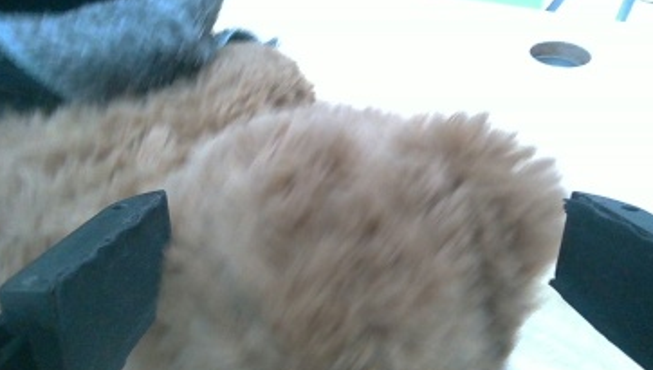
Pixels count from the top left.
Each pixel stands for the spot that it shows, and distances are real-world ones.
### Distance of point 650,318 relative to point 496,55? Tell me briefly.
Looks like 0.33 m.

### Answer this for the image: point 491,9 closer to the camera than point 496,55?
Nope

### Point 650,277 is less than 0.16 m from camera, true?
Yep

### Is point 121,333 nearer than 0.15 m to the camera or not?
Yep

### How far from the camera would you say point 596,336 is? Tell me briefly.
0.18 m, roughly.

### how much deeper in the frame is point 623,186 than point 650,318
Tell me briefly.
Depth difference is 0.16 m.

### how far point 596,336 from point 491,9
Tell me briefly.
Just about 0.36 m.

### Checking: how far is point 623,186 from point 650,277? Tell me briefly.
Just about 0.21 m.

